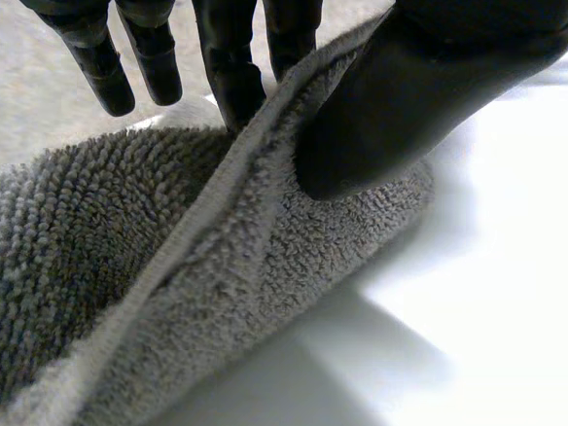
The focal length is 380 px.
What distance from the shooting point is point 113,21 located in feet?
2.081

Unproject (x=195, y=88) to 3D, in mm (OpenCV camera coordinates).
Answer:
(-171, -241, 739)

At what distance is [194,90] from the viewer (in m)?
0.738

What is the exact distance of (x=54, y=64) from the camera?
612 millimetres

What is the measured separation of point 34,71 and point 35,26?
67 millimetres

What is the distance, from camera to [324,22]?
0.841m

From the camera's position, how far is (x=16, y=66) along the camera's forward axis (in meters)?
0.587

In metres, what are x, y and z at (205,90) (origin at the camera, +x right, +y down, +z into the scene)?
(-0.154, -0.241, 0.749)

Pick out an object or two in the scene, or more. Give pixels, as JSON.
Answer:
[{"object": "towel", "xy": [115, 269]}]

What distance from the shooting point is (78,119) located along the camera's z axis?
2.138 feet

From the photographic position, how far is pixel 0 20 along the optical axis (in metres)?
0.564

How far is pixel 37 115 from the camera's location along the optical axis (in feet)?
2.034
